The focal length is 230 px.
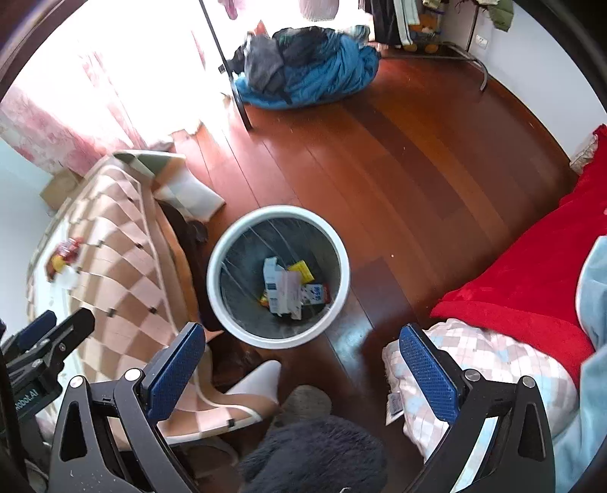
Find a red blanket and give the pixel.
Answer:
(531, 273)

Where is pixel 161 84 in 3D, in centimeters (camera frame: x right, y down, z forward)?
(-57.3, -71.0, 62.9)

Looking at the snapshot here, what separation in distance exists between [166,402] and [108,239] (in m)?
0.348

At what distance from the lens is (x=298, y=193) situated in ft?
2.421

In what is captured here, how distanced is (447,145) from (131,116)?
1.308 meters

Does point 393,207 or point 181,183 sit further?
point 393,207

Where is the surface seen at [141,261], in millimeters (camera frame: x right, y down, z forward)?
(-273, 6, 333)

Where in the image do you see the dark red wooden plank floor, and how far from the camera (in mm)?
(398, 182), 695 mm

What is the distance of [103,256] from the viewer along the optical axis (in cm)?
26.6

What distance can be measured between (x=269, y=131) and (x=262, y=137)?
4.4cm

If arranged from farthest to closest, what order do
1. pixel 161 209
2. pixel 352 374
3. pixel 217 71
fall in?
pixel 217 71
pixel 352 374
pixel 161 209

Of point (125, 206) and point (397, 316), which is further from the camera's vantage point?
point (397, 316)

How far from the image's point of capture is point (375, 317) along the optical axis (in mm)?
600

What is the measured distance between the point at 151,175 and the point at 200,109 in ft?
2.420

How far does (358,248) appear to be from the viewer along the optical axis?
660 millimetres

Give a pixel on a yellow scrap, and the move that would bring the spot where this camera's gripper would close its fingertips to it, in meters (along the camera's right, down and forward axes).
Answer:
[302, 269], offset (0.000, -0.007, 0.452)

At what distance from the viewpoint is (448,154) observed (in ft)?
2.288

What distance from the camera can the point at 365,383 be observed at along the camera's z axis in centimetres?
55.5

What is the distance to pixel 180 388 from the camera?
0.254 feet

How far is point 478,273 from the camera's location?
57.7cm
